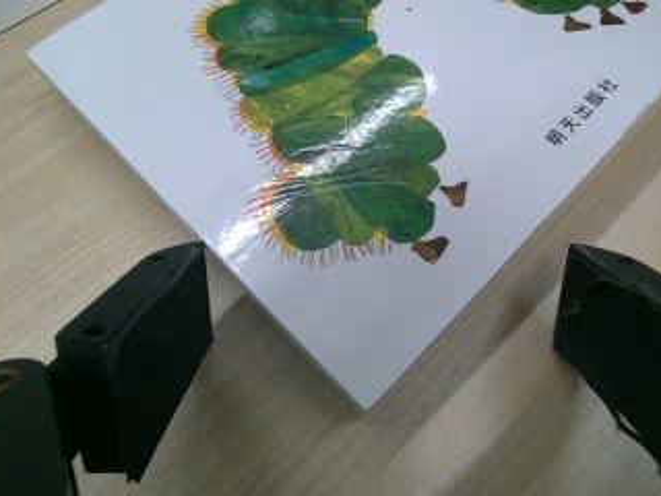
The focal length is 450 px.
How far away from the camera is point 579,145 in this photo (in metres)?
0.095

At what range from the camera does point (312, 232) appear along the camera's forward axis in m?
0.089

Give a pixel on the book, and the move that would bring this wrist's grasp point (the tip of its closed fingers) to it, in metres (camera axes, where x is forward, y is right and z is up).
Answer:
(354,135), offset (-0.016, -0.009, 0.032)

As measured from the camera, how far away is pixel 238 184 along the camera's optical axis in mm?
94

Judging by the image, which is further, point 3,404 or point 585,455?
point 585,455

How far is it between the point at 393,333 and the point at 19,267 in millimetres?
96

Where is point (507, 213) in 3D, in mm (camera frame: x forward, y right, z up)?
(90, 36, 7)

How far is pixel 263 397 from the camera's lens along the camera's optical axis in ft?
0.323

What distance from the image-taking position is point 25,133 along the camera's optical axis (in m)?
0.133

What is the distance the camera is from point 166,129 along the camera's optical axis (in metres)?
0.101

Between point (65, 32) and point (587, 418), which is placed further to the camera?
point (65, 32)

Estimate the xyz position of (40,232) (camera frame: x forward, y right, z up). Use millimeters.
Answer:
(118, -75, 4)

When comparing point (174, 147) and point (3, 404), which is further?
point (174, 147)

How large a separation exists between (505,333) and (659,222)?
0.054 m

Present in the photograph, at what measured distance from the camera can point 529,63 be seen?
0.104 metres

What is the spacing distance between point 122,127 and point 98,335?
0.196 ft

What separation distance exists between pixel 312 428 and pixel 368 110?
70 millimetres

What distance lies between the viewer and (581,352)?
84 millimetres
